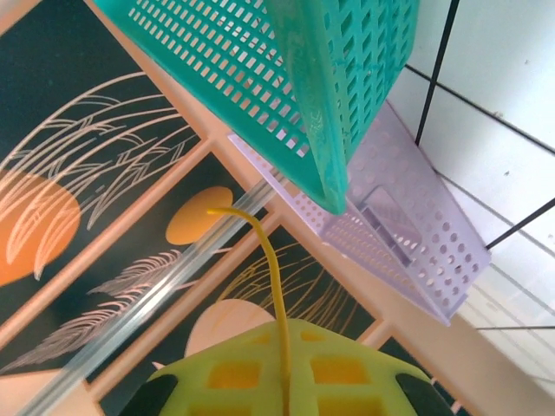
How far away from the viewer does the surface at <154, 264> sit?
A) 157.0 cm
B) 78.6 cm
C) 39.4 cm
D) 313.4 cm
B
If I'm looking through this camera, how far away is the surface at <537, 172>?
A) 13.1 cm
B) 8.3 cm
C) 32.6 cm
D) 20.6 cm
D
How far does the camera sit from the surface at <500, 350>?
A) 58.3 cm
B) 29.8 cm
A
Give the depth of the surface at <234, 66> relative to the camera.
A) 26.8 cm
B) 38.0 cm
A
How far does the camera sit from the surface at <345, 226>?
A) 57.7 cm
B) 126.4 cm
A
